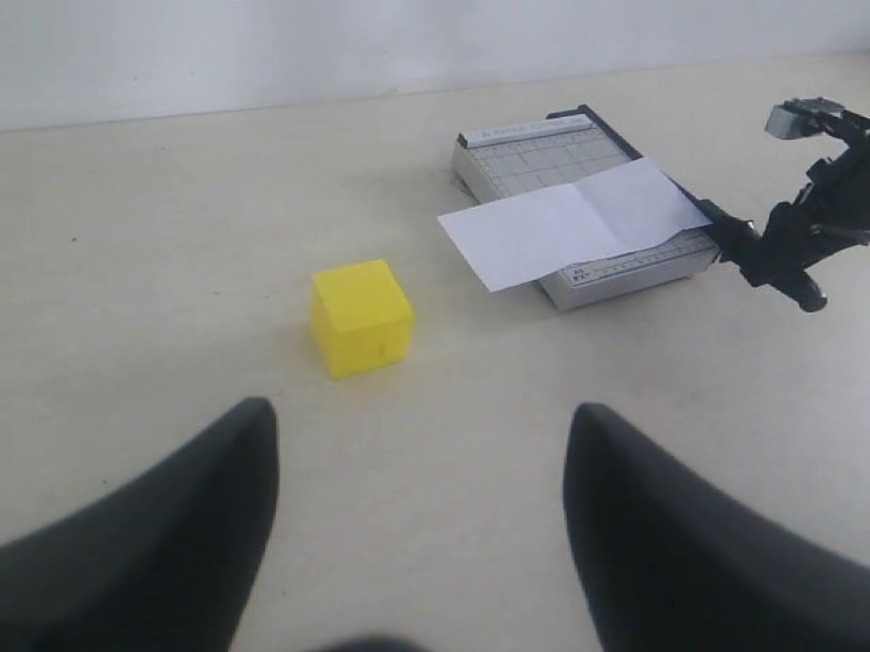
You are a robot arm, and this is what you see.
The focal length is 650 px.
Prompt: What is the depth value of the bright yellow matte cube at (360, 309) in millimeters? Number only.
Response: 484

Prompt: The bright yellow matte cube at (360, 309), left or right of the fingertips, and how much in millimeters?
Response: left: 43

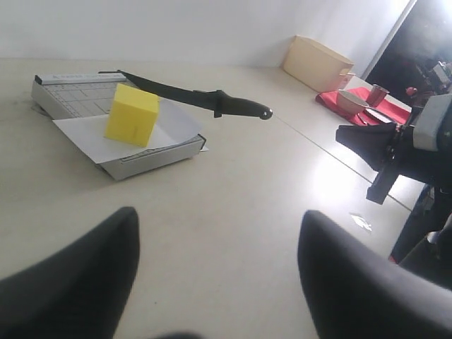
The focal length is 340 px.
Prompt: What is the depth value of the bright yellow matte cube at (134, 112) in millimeters? Number only.
Response: 466

Prompt: The bright yellow matte cube at (134, 112), left or right of the fingertips, and how much in millimeters?
Response: left: 113

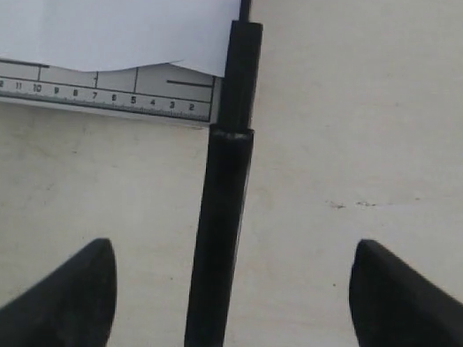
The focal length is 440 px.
Prompt: What is the depth value of the paper at (81, 15) in millimeters? Number only.
Response: 224

Prompt: The paper at (81, 15), left or right of the fingertips, and how much in millimeters?
Response: left: 77

